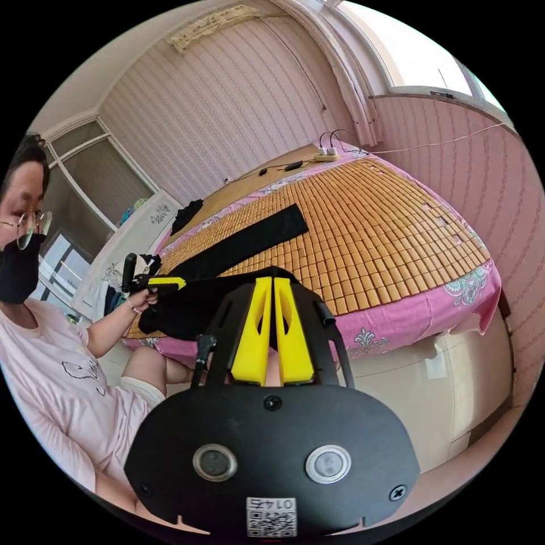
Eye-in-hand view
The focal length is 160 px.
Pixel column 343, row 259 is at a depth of 322mm.
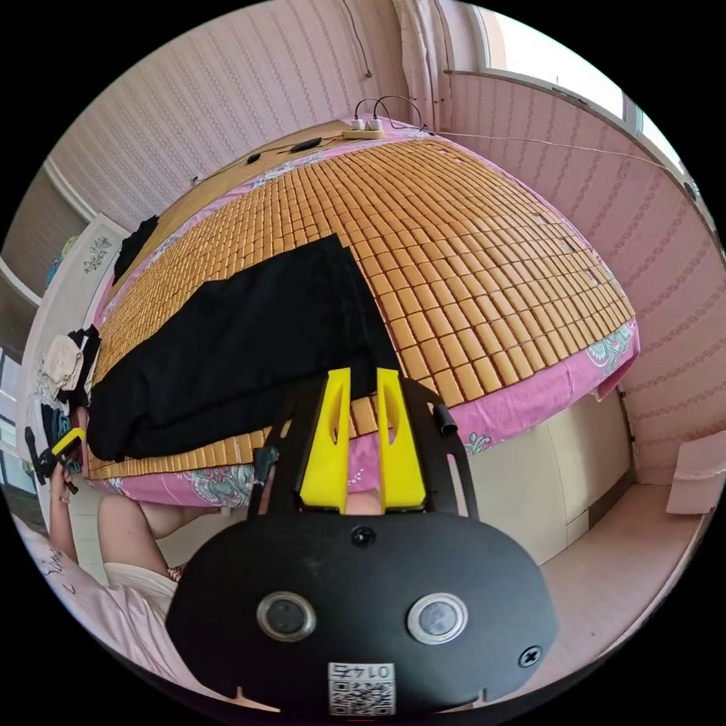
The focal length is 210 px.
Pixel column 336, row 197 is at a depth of 304mm.
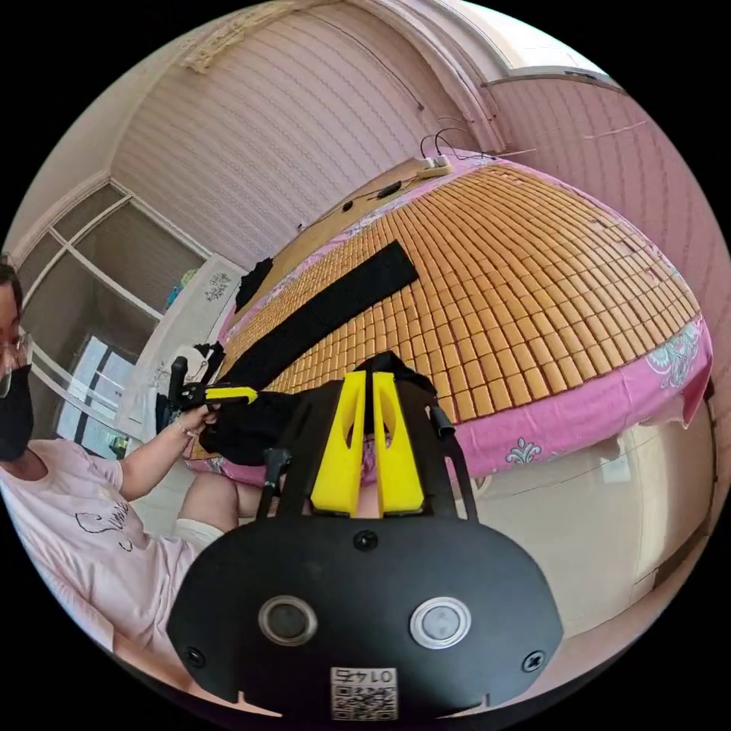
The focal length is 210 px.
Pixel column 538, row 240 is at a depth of 224mm.
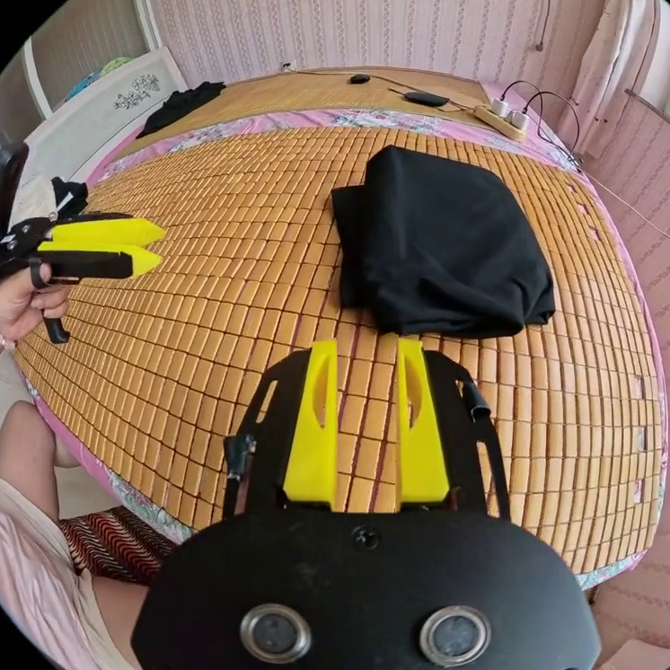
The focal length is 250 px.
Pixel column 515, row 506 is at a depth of 146mm.
